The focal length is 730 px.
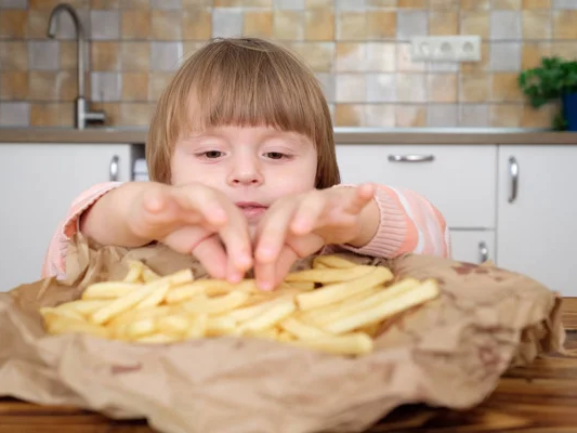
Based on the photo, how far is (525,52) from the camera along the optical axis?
10.5ft

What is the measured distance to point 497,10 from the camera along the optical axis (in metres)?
3.18

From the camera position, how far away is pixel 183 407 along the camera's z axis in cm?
44

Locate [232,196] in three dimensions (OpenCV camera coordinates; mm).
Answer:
(-77, -28, 998)

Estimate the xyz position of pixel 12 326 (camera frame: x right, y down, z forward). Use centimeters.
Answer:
(-20, 8, 54)

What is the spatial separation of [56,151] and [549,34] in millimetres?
2131

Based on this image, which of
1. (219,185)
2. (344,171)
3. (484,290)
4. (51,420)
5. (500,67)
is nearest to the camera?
(51,420)

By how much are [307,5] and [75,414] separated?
2925 millimetres

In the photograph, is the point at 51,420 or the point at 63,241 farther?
the point at 63,241

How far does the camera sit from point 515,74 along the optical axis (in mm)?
3196

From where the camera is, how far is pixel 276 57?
1.16 metres

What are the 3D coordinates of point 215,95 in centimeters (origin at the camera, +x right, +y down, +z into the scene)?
(-11, -18, 106)

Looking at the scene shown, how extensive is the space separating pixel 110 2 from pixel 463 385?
10.1 ft

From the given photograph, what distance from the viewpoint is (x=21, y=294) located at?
70 cm

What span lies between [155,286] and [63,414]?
134 millimetres

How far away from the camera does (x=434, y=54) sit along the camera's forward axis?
3.20m

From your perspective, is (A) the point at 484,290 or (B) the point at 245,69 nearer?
(A) the point at 484,290

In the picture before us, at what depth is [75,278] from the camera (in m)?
0.79

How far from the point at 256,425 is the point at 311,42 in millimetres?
2943

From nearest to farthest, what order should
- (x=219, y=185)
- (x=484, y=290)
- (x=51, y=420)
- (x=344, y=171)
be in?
(x=51, y=420)
(x=484, y=290)
(x=219, y=185)
(x=344, y=171)

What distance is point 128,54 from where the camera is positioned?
3.27m

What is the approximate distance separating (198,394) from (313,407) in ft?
0.23

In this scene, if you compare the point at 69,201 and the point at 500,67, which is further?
the point at 500,67
